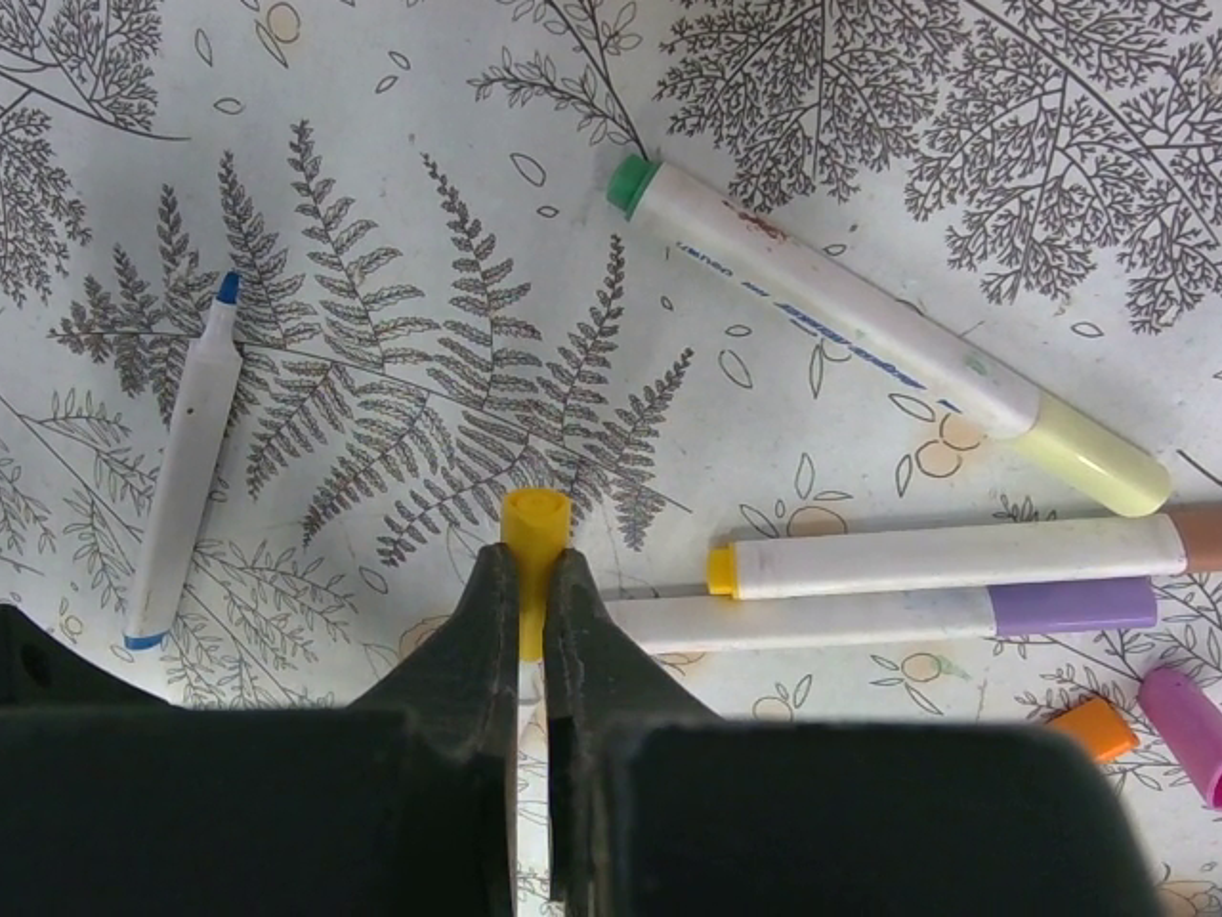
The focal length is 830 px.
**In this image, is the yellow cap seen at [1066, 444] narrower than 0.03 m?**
Yes

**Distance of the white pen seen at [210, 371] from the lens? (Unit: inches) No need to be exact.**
8 in, roughly.

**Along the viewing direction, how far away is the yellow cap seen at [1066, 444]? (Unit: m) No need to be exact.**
Looks like 0.16 m.

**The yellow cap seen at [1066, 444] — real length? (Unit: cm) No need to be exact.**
I make the yellow cap seen at [1066, 444] about 3 cm.

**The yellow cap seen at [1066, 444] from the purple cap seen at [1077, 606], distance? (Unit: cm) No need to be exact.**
Close to 4 cm.

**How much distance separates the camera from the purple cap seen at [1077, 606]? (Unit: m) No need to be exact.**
Roughly 0.17 m from the viewpoint.

